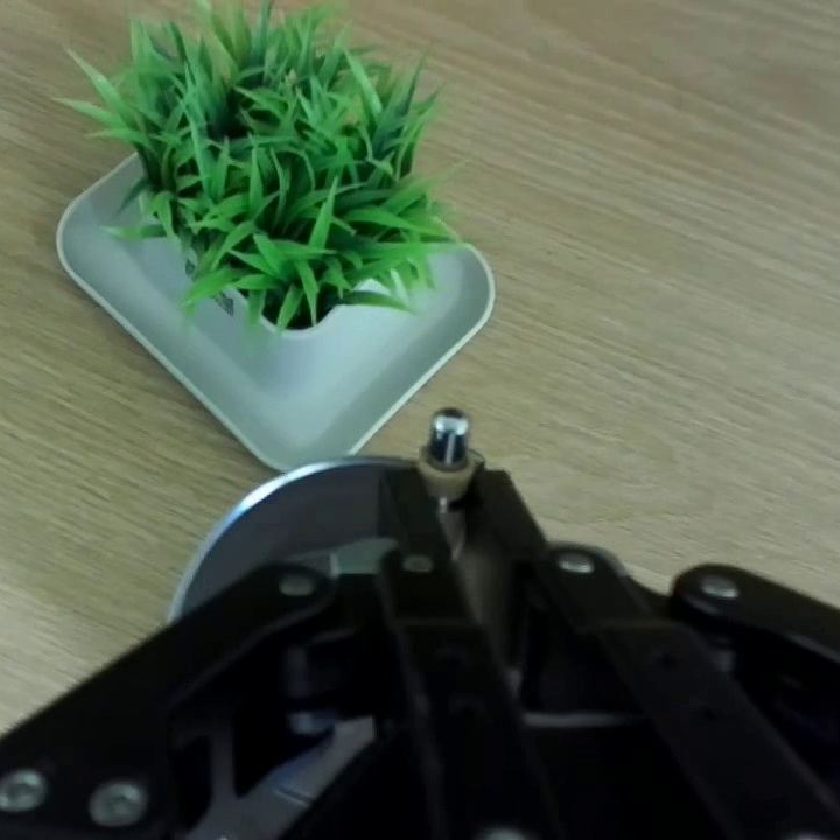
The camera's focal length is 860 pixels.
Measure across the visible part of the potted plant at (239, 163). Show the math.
Actual size ≈ 14.0 cm
Opposite edges: (129, 57), (443, 360)
Size in the image = sqrt((443 - 129)^2 + (360 - 57)^2) = 436 px
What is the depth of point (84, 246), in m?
0.31
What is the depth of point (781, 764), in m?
0.08
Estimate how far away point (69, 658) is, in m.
0.27
